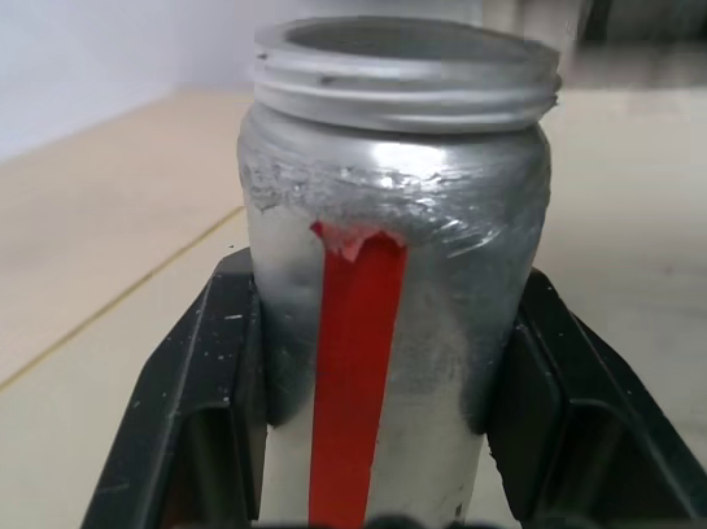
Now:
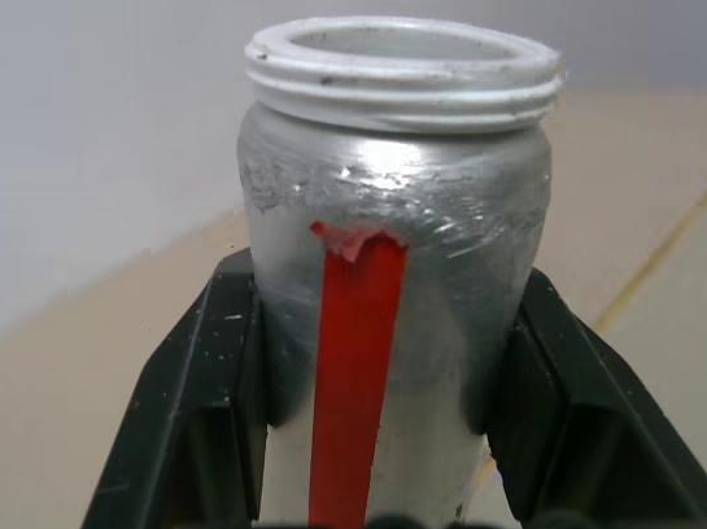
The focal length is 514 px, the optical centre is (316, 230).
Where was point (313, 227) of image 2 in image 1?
moved
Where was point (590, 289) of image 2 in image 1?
[215, 206]
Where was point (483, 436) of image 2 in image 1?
on the gripper
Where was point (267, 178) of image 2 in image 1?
moved
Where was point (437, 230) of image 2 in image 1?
moved
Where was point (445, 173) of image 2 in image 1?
moved
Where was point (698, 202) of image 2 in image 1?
hidden
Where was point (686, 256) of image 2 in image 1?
hidden
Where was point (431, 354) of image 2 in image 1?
on the gripper
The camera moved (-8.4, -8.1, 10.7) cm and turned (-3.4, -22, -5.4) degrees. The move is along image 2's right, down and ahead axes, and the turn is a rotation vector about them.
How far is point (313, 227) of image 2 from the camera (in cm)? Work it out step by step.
Same point in image 1: it moved, so can't triangulate
Estimated depth ≈ 6.0 cm
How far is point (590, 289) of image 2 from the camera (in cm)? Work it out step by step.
Same point in image 1: (215, 206)
Lens distortion: small
Without the rotation = (215, 206) rotated by (3.4, 22, 5.4) degrees = (419, 175)
Parallax in x = 419 - 590 = -171 px
Pixels from centre = 419 - 316 = 103 px
Depth = (focal length · move right - pixels from centre · move ahead) / parallax = (514 · (-8.4) - 103 · 10.7) / (-171) = (-4317.6 - 1102.1) / (-171) = -5419.7 / (-171) = 31.7 cm
